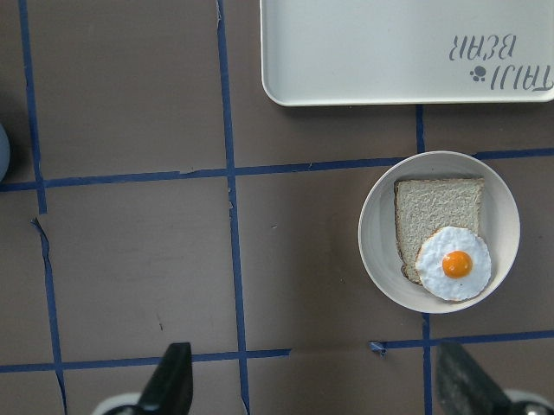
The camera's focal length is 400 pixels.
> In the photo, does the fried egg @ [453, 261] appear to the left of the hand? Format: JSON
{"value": false}
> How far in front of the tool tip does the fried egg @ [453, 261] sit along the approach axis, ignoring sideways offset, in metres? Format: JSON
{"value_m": 0.323}
